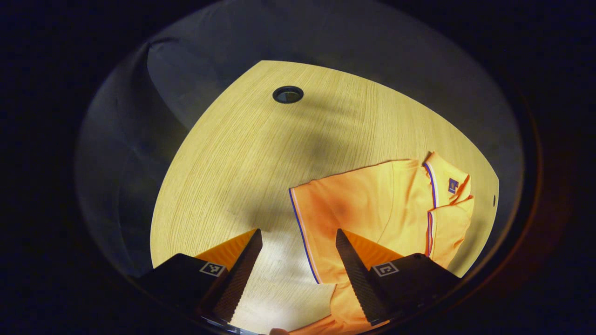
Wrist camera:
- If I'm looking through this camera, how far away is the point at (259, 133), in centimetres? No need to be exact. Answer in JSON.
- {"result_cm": 22}
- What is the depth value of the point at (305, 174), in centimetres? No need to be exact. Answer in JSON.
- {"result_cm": 20}
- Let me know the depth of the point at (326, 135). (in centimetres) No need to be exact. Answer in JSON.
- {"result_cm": 21}
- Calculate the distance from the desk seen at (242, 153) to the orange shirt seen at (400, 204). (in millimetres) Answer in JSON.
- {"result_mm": 256}
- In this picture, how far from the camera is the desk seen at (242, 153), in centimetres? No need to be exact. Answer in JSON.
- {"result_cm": 21}
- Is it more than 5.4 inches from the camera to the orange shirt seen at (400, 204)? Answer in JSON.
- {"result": true}
